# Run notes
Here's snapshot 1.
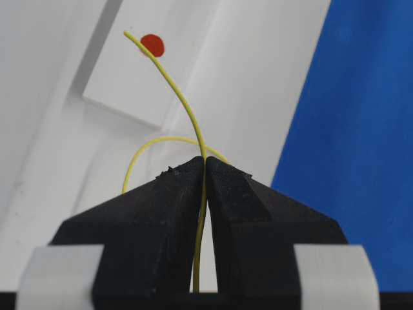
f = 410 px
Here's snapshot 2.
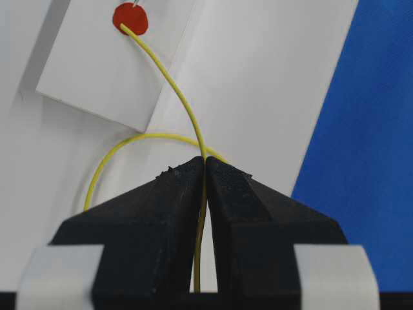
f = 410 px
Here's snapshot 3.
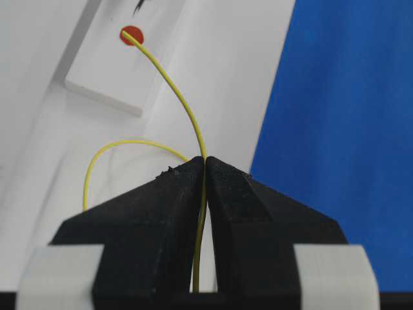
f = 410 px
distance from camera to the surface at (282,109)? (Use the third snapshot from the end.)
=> 11.9 inches
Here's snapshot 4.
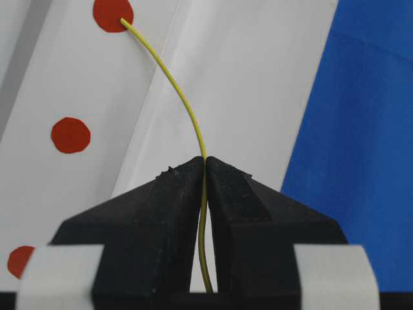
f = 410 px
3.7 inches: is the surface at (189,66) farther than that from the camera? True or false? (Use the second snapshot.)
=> True
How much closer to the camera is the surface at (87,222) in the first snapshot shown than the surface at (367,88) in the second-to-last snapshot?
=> 10.8 inches
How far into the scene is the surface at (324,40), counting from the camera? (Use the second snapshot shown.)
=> 9.1 inches
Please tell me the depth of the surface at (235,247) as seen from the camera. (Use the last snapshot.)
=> 2.8 inches
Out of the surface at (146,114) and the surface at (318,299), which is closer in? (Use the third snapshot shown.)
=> The surface at (318,299)
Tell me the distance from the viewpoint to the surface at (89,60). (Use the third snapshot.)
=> 10.8 inches
